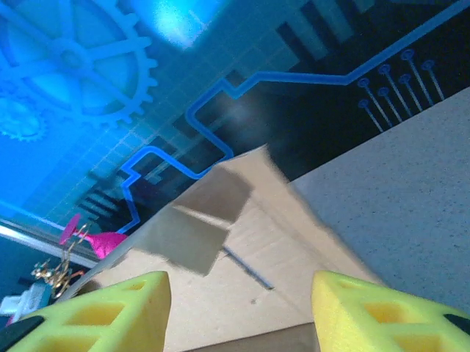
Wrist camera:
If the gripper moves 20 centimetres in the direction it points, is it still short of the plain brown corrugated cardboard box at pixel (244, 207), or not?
No
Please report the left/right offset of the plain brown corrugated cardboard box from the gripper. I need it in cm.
0.3 to the right
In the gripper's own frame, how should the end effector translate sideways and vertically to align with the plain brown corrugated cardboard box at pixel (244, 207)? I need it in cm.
0.3 to the right and 2.9 down
